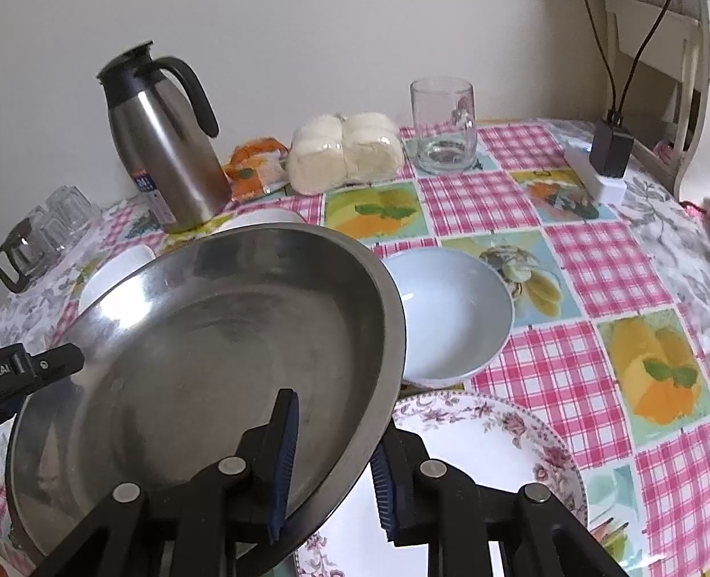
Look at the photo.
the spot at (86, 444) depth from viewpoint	14.4 centimeters.
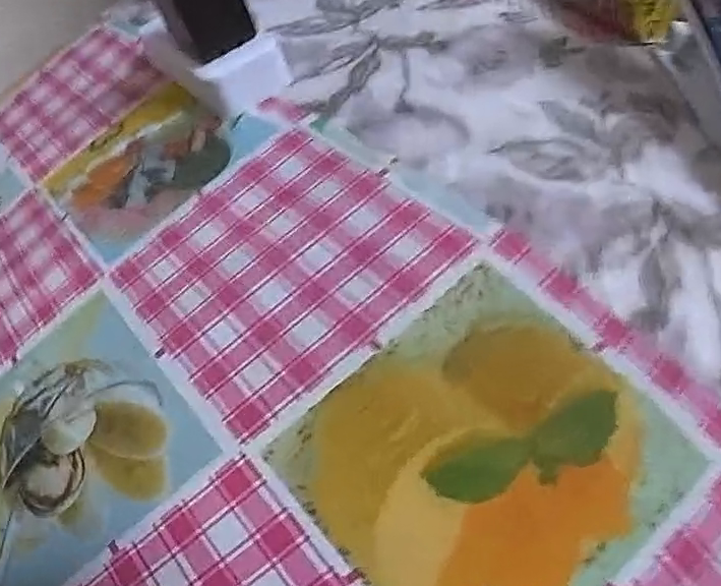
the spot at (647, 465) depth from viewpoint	18.6 centimeters.
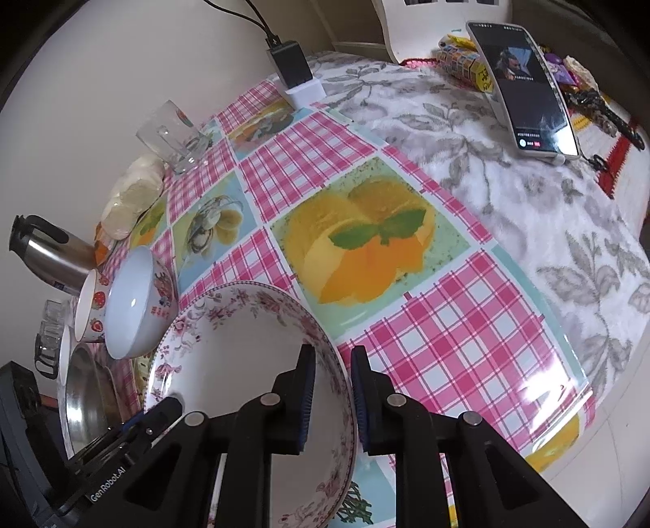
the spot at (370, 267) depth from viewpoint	16.4 centimeters.
